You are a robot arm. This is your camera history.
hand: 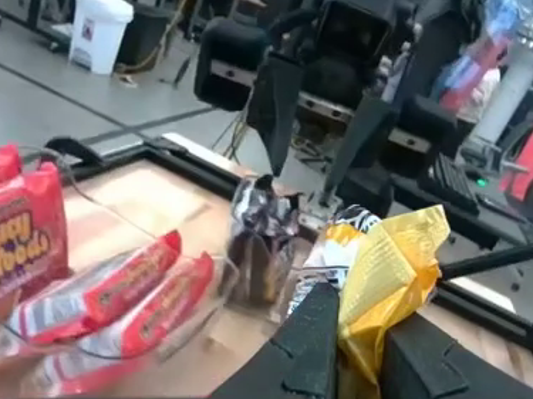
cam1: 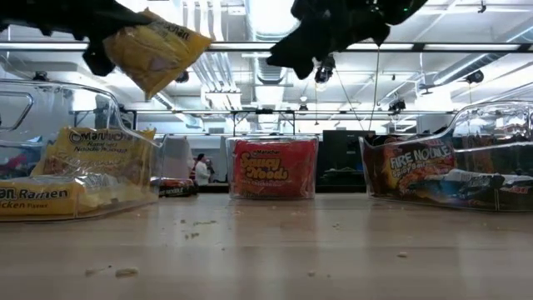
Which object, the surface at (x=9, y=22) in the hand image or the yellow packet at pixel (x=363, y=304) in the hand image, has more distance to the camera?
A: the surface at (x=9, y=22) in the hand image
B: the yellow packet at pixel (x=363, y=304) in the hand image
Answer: A
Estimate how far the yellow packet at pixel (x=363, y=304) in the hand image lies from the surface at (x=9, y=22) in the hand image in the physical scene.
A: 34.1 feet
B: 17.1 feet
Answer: B
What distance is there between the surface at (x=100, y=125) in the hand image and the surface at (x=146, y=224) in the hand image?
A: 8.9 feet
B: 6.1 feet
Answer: A
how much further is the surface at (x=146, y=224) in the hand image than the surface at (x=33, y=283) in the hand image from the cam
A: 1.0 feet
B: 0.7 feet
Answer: B
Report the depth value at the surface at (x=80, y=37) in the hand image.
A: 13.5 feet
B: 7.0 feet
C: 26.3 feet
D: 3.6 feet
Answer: A
